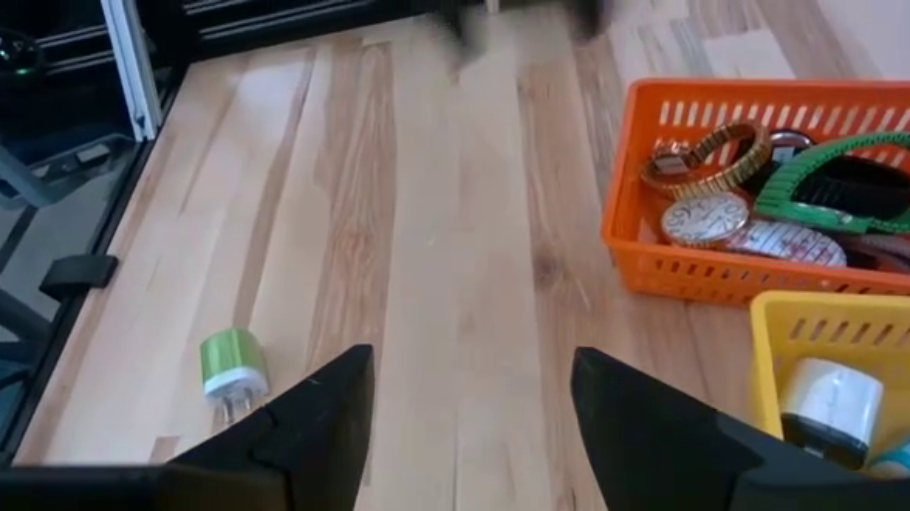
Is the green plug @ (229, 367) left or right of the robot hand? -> left
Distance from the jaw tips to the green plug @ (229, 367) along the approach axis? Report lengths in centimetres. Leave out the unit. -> 13.8
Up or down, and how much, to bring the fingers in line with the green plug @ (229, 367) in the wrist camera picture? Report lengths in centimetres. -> down: 8.2
